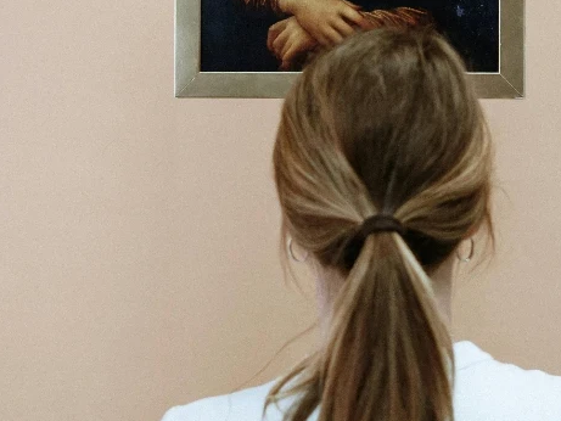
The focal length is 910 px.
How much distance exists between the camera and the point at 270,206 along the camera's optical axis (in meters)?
1.64

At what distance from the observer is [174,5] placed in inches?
65.4

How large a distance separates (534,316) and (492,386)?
0.80 metres

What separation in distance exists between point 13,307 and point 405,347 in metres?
1.04

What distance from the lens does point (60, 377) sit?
65.8 inches

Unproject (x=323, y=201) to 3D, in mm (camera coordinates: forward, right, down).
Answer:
(822, 39, -8)

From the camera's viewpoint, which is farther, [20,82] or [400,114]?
[20,82]

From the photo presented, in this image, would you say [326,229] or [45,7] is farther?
[45,7]

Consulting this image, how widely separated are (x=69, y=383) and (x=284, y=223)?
913 millimetres

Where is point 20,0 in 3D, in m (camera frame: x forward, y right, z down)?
(1.68, -0.46, -0.37)

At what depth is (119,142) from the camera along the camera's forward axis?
5.45 ft

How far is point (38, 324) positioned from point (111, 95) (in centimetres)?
43

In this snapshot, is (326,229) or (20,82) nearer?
(326,229)

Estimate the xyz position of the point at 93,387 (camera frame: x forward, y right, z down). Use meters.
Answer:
(1.67, -0.33, 0.32)

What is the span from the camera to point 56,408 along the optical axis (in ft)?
5.48

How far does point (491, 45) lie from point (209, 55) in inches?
19.9

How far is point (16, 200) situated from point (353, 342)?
3.31ft

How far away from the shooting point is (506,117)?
162 centimetres

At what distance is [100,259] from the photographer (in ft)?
5.45

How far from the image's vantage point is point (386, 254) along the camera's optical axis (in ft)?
2.65

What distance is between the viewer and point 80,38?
1669 millimetres
